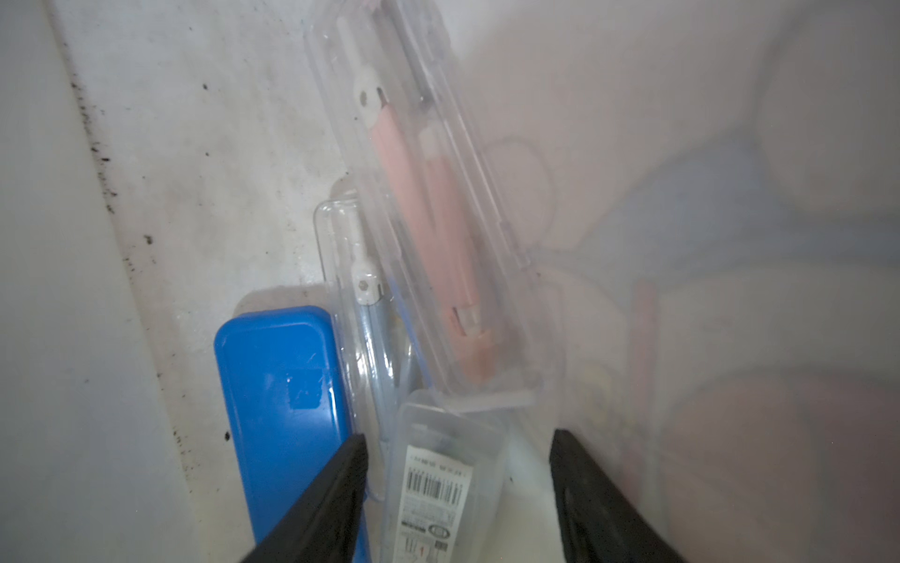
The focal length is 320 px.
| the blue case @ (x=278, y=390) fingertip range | 0.09 metres. |
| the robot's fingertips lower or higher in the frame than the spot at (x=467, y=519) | Higher. |
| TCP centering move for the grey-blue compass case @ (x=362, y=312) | 0.04 metres to the left; 0.02 metres up. |
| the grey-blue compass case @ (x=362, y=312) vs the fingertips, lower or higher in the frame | Higher. |
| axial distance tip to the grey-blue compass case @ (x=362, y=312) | 0.05 metres. |
